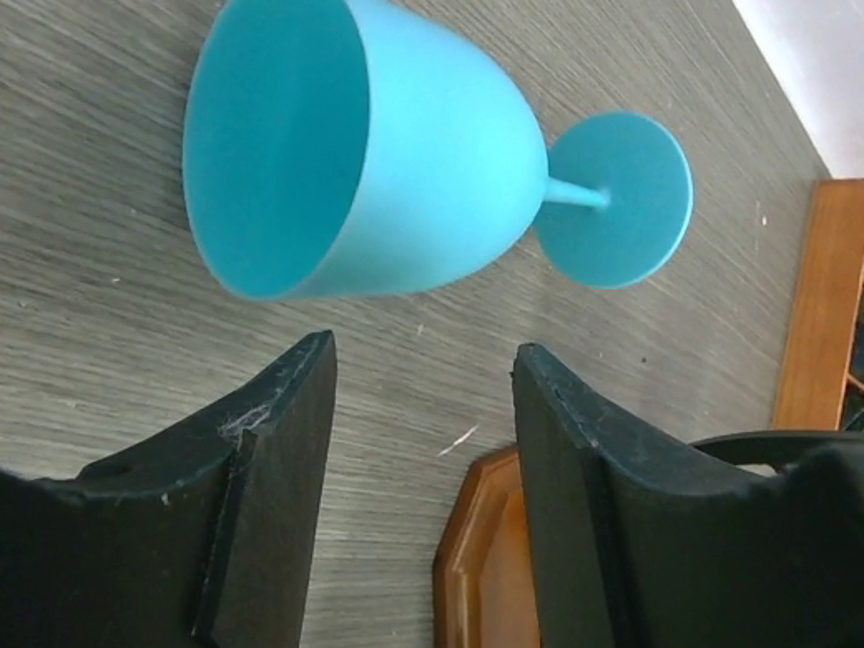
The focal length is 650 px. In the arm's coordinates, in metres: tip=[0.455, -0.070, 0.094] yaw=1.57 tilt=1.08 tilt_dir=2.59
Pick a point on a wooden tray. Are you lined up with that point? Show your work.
Wooden tray: at (482, 574)
Where the gripper would land, going straight down: (248, 324)
Offset right in the picture ~ 0.102 m
Offset up in the picture ~ -0.111 m
Picture right, in the arm's axes = (cos(yaw), sin(yaw)) = (cos(1.57), sin(1.57)) = (0.001, 1.000)
Picture up, in the arm's axes = (-sin(yaw), cos(yaw)) = (-1.000, 0.001)
Move = offset right * picture right + offset up * picture up = 0.102 * (0.001, 1.000) + (-0.111) * (-1.000, 0.001) = (0.111, 0.102) m
New position = tip + move = (0.455, -0.070) + (0.111, 0.102) = (0.566, 0.032) m
Distance to move = sqrt(0.111**2 + 0.102**2) = 0.151 m
Lined up (within 0.02 m)? 0.151 >= 0.02, so no
